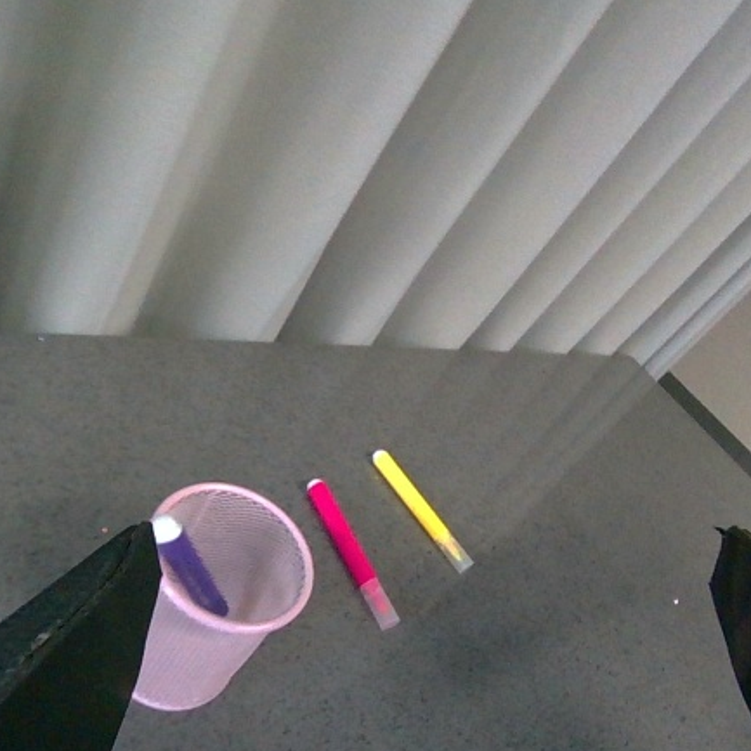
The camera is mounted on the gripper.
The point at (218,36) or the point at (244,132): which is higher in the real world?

the point at (218,36)

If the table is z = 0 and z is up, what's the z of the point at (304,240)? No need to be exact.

0.13 meters

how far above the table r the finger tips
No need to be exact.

0.30 meters

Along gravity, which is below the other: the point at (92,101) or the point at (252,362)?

the point at (252,362)

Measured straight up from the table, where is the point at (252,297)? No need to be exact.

0.05 meters

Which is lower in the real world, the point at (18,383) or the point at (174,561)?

the point at (18,383)

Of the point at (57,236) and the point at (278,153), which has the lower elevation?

the point at (57,236)

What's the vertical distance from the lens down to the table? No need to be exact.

0.36 meters

